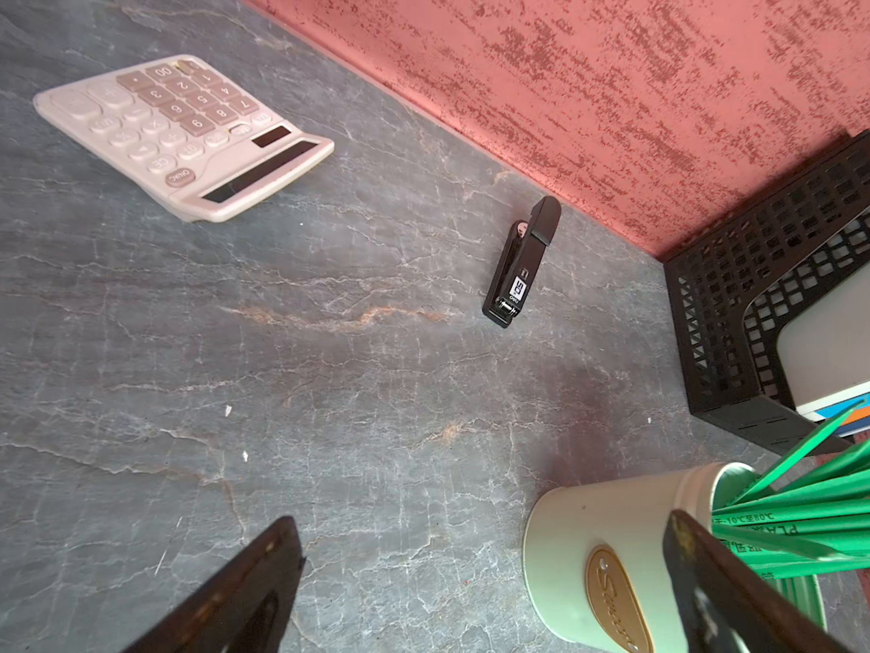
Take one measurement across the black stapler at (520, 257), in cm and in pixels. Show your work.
Physical size ~ 14.8 cm
Opposite edges: (493, 321), (547, 196)
Size in pixels = sqrt((547 - 493)**2 + (321 - 196)**2) = 136 px
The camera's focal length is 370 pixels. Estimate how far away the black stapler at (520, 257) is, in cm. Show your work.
Depth = focal length * physical size / size in pixels = 370 * 14.8 / 136 = 40.3 cm
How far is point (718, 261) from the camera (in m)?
0.540
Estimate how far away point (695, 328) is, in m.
0.539
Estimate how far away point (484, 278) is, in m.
0.394
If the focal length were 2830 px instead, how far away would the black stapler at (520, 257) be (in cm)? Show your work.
Depth = focal length * physical size / size in pixels = 2830 * 14.8 / 136 = 308.0 cm
